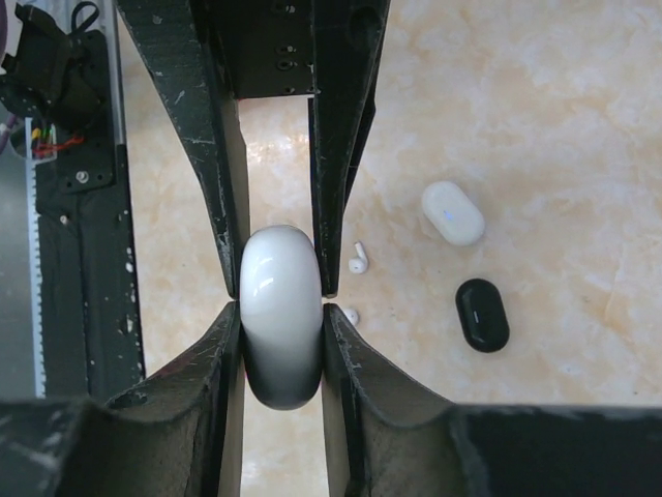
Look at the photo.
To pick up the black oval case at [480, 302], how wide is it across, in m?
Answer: Approximately 0.038 m
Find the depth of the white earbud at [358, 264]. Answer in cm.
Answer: Approximately 43.6 cm
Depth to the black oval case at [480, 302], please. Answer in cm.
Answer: Approximately 39.8 cm
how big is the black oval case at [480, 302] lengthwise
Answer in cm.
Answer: Approximately 6.5 cm
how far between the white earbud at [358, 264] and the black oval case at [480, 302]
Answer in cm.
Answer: Approximately 11.6 cm
